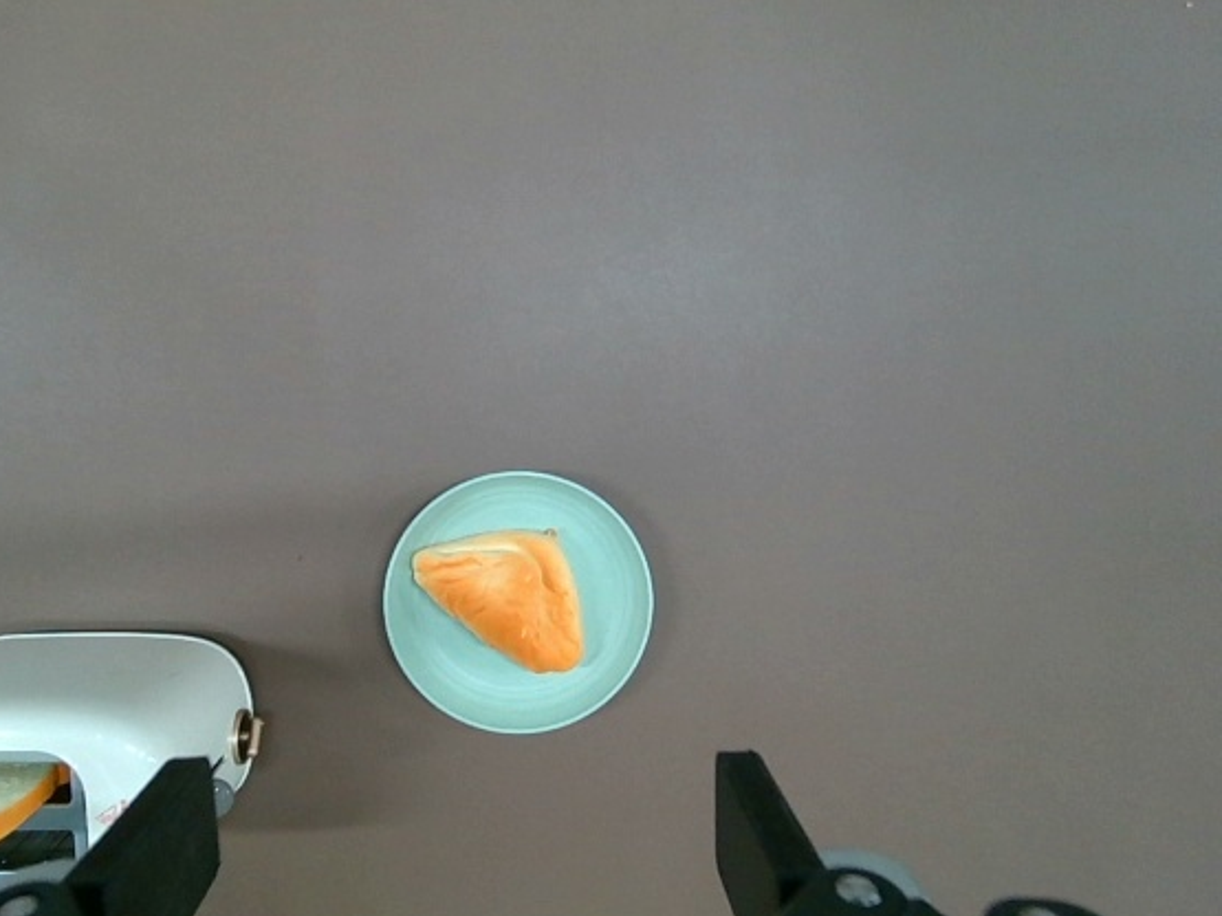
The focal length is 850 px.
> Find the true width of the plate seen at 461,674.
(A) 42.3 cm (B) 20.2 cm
B
